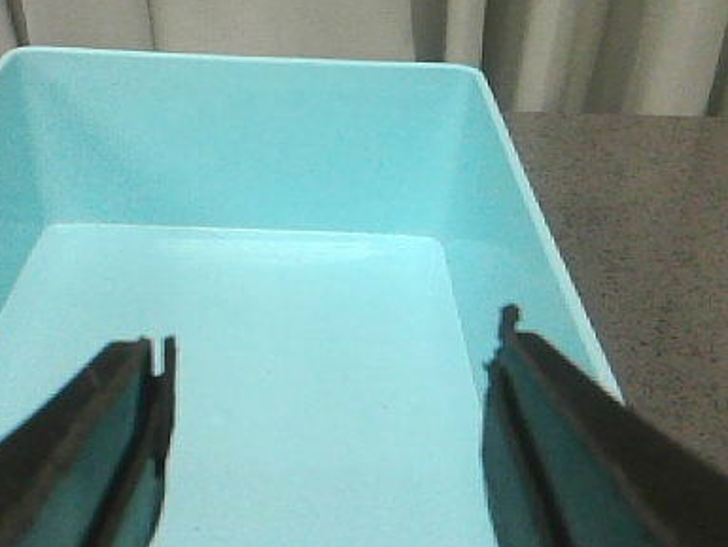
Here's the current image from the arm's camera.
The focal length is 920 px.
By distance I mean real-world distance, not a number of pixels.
(1) how far away is the spot at pixel (494, 275) from the spot at pixel (403, 231)
Round it.
Solution: Approx. 5 in
(2) Would you say the spot at pixel (112, 532) lies more than 6 in from where the camera is? Reply YES or NO.
Solution: NO
(3) How far back from the lens is the spot at pixel (173, 137)? Round it.
Solution: Approx. 19 in
(4) How far would I have to move to get from the spot at pixel (458, 517) to the spot at pixel (526, 540) in a straight line? Round it.
Solution: Approx. 10 in
(5) Quick one: depth of the spot at pixel (458, 517)? Round it.
Solution: Approx. 14 in
(6) Less than 10 in between the lens and the spot at pixel (515, 377)? Reply YES or NO.
Solution: YES
(7) Please tell me the depth of the spot at pixel (403, 231) as seen from the camera. Round it.
Solution: Approx. 20 in
